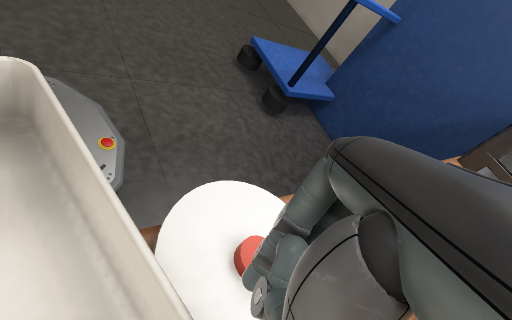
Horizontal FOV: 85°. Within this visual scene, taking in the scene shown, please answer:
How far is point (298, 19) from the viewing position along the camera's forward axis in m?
3.629

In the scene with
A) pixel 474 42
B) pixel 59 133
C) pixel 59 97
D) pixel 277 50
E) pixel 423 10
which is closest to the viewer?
pixel 59 133

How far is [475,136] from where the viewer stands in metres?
1.455

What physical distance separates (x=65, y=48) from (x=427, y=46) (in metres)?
1.895

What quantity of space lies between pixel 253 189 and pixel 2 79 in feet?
0.694

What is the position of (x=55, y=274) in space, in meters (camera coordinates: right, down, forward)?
(-0.116, 0.066, 0.162)

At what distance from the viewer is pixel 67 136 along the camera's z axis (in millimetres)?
171

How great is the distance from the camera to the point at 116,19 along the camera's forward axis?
1.661 m

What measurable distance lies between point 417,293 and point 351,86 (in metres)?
2.068

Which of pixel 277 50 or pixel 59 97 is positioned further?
pixel 277 50

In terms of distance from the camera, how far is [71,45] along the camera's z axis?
1.356m

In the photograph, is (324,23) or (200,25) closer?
(200,25)

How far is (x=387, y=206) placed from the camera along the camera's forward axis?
8.4 centimetres

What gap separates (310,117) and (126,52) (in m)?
1.323

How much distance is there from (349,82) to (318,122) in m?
0.374

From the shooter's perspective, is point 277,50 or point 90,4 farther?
point 277,50

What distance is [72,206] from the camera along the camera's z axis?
0.191 metres

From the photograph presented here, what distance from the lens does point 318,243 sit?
0.305 ft

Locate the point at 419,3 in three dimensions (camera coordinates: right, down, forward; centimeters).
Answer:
(93.6, -89.6, 160.4)

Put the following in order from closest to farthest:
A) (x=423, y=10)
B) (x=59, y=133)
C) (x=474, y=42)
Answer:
1. (x=59, y=133)
2. (x=474, y=42)
3. (x=423, y=10)

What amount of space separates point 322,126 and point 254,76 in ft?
2.113

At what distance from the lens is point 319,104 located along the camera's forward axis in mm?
2171

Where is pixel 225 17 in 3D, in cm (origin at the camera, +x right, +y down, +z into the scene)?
(-27.0, -126.4, 248.6)
